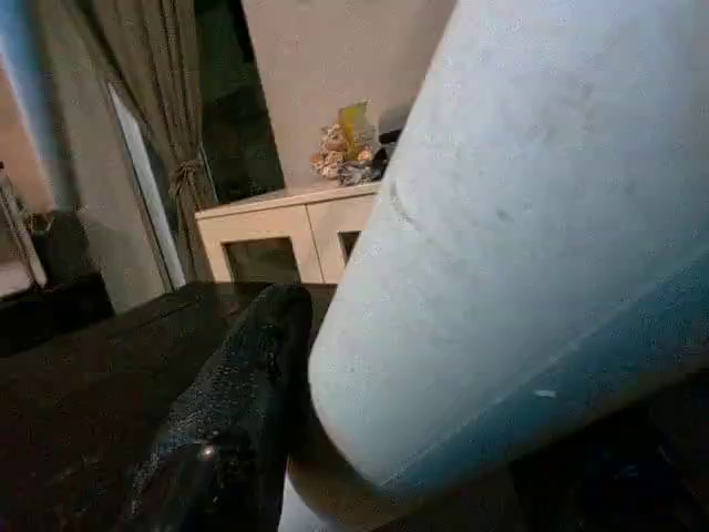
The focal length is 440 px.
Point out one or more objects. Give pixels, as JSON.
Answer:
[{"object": "leg", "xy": [532, 243]}]

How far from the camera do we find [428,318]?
0.057 metres

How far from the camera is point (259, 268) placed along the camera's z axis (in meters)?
0.879

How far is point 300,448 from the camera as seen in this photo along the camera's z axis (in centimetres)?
8.2

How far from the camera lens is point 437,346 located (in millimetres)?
58

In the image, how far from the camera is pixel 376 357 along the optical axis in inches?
2.54

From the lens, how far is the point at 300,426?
82 millimetres

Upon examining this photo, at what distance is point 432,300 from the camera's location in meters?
0.056
